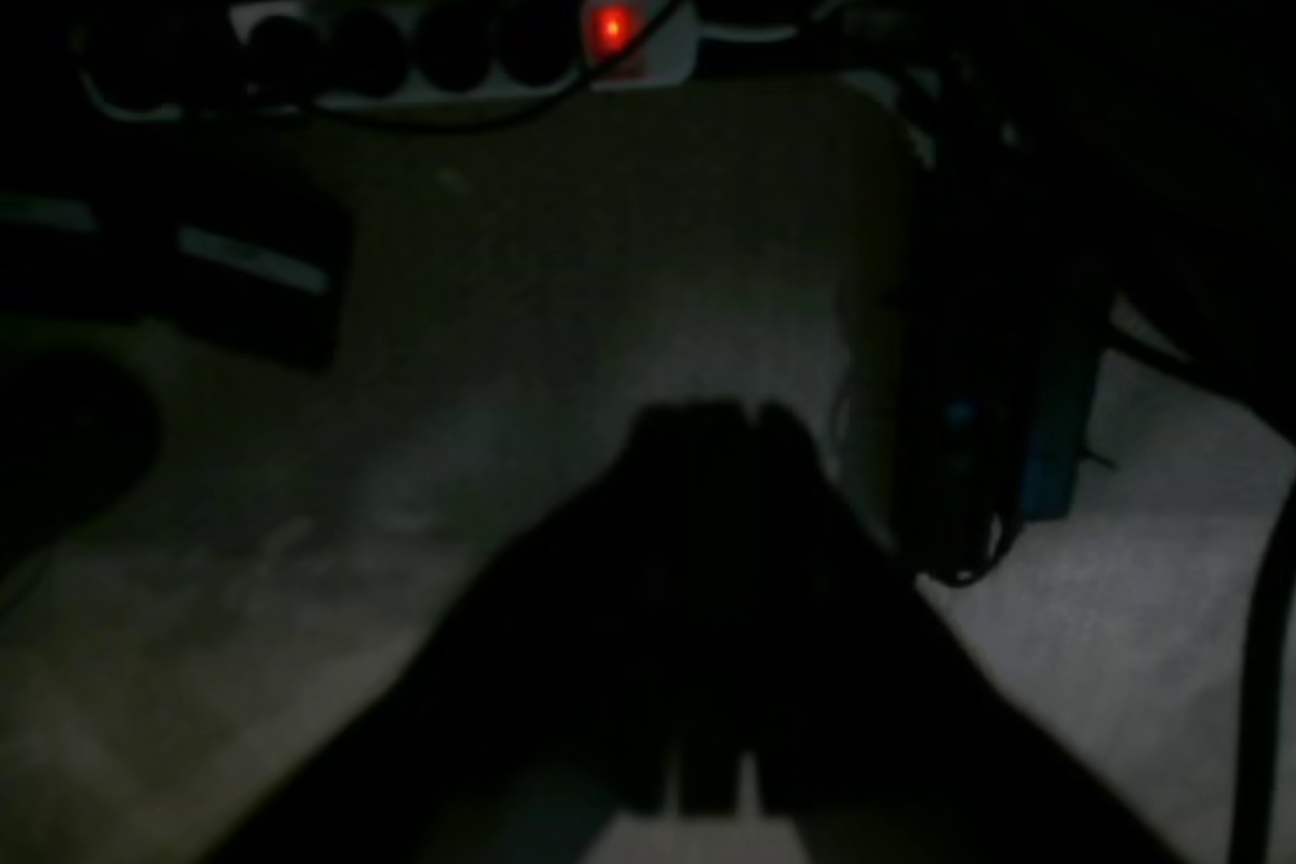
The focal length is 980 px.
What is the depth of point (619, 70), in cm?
42.7
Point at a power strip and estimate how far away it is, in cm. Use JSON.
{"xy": [463, 43], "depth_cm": 41.6}
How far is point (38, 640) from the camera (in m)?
0.824
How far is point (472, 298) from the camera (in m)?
0.627
